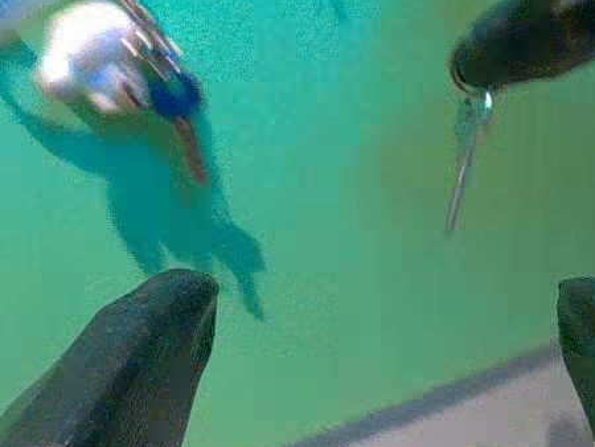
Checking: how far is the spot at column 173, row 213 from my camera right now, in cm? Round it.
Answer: The camera is 25 cm from the spot at column 173, row 213.
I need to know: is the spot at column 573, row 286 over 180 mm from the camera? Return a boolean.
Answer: False
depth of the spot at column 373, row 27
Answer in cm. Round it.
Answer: Somewhere near 26 cm.
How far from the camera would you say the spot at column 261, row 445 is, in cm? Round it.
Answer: About 32 cm.
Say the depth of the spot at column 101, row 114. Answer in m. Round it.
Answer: It's roughly 0.23 m from the lens.
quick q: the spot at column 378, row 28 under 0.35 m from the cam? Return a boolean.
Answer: True
